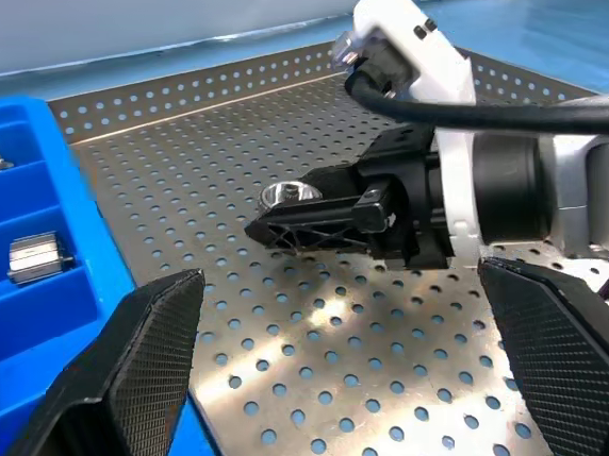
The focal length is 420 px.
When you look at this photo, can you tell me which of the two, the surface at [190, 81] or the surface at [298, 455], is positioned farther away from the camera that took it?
The surface at [190, 81], by depth.

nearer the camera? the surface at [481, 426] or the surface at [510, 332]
the surface at [510, 332]

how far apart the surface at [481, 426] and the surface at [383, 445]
They're about 2.0 inches apart.

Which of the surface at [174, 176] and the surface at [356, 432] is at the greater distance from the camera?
The surface at [174, 176] sits farther back.

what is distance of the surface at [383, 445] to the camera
Close to 8.0 inches.

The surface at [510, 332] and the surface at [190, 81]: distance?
Best guess: 16.9 inches.

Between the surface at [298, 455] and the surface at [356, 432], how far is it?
roughly 1.2 inches

